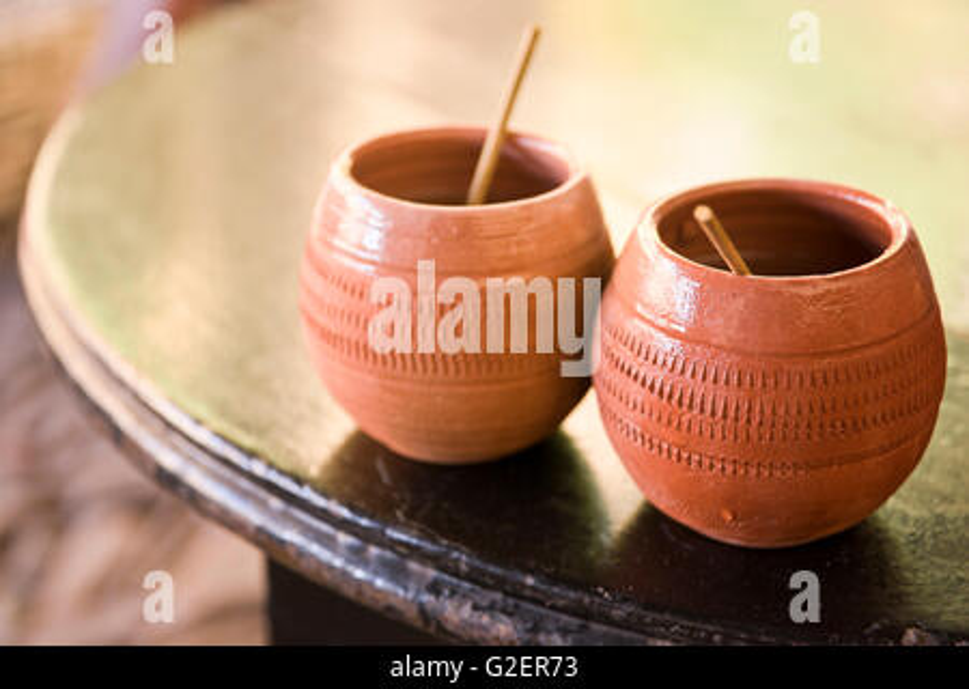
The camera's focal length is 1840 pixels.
Q: what length is the cup rim at (780,186)
Roughly is fine.
A: My estimate is 8 cm.
Q: From this vantage point, how far off is the wooden stick in cup at (500,123)? Roughly is fine.
A: It's about 57 cm away.
Q: Does the clay pot at (771,360) measure wider than 20 cm across? Answer yes or no.
A: No
Q: Quick one: depth of the cup rim at (780,186)? Roughly is fine.
A: It's roughly 55 cm from the lens.
